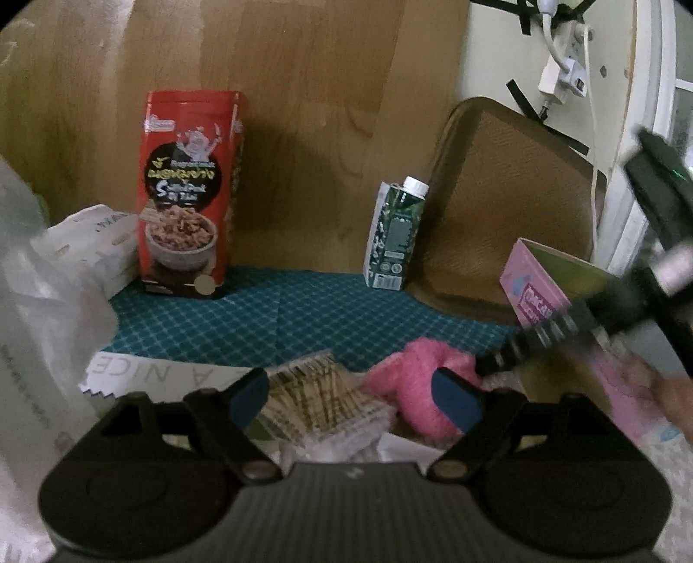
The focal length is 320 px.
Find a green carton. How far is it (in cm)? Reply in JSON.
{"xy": [395, 234], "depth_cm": 34.3}
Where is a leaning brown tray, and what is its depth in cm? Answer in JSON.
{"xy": [511, 207], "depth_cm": 40.3}
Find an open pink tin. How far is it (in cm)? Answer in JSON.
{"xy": [536, 285], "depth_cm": 31.4}
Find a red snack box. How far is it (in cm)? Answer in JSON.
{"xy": [186, 195], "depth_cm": 22.8}
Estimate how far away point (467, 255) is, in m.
0.43
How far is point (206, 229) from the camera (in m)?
0.25
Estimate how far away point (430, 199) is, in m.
0.39
